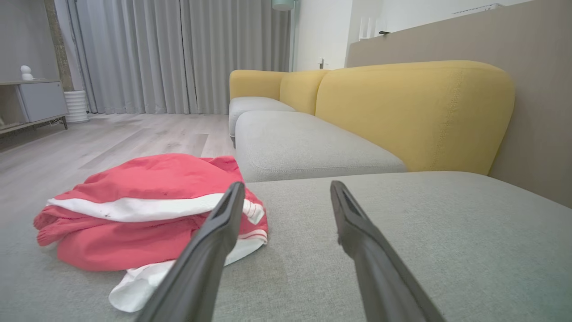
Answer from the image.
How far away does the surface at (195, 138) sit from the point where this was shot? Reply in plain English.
I'd say 81.4 inches.
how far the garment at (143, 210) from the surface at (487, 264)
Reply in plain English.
roughly 15.6 inches
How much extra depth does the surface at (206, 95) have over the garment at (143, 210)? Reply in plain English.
122.7 inches farther.
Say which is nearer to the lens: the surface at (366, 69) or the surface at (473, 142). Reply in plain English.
The surface at (473, 142), I think.
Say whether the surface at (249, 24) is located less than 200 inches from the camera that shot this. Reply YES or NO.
YES
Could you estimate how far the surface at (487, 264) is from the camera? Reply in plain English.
That's 9.9 inches.
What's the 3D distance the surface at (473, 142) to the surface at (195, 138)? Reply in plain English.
Somewhere around 79.7 inches.
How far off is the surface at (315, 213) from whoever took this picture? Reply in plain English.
I'd estimate 13.0 inches.
